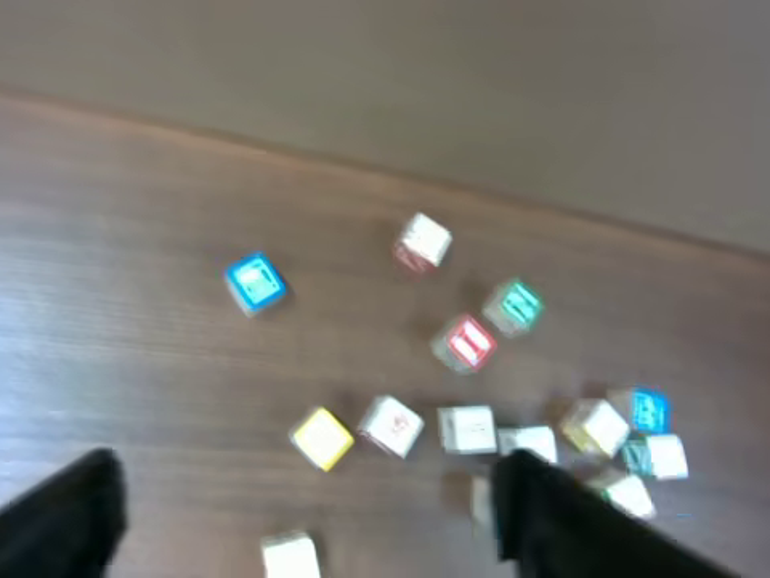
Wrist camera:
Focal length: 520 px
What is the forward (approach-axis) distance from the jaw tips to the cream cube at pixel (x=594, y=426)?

approx. 9.5 inches

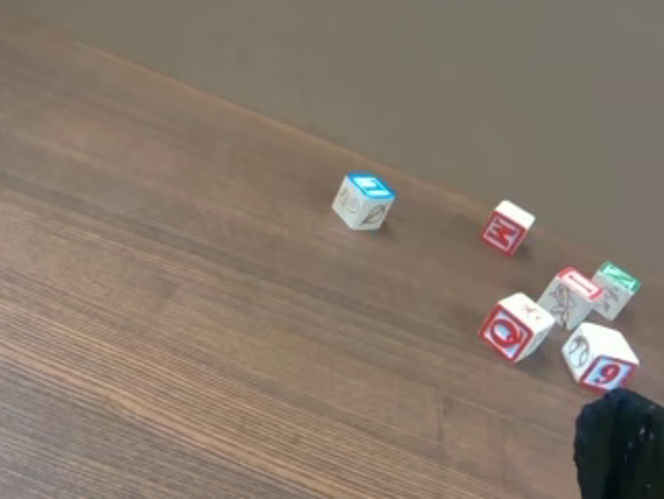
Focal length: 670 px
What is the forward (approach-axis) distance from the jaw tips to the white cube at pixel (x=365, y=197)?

approx. 14.7 inches

